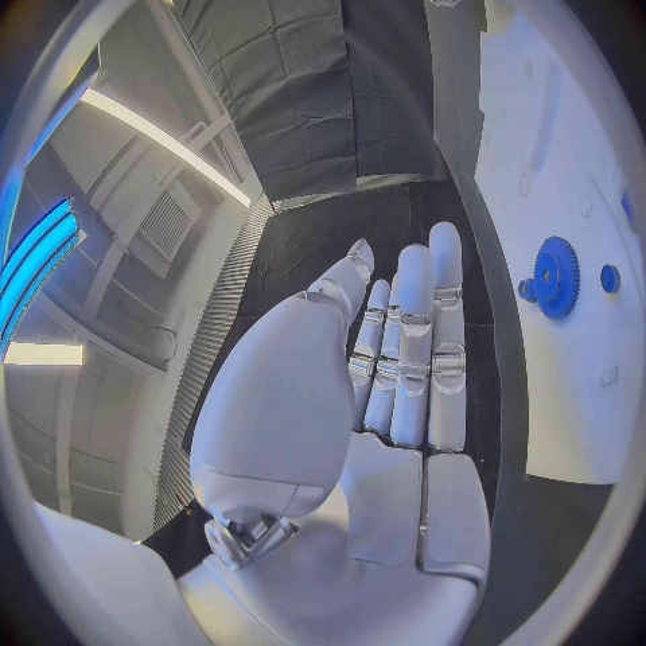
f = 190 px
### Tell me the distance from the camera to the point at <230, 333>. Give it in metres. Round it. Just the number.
1.04

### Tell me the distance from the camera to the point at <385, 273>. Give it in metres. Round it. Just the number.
0.80

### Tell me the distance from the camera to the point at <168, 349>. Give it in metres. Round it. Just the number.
1.19

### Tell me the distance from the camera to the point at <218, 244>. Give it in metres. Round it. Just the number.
1.62

